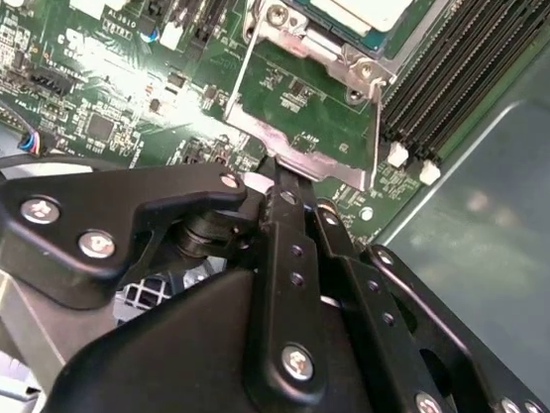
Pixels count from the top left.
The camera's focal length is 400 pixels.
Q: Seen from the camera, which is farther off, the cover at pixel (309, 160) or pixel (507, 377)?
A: the cover at pixel (309, 160)
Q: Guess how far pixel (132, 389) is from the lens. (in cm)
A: 5.4 cm
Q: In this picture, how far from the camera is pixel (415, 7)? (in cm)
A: 16.6 cm
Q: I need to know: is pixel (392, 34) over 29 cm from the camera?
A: no
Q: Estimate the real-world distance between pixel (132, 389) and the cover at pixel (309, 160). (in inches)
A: 4.3 in
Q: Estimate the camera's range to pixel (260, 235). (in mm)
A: 103 mm
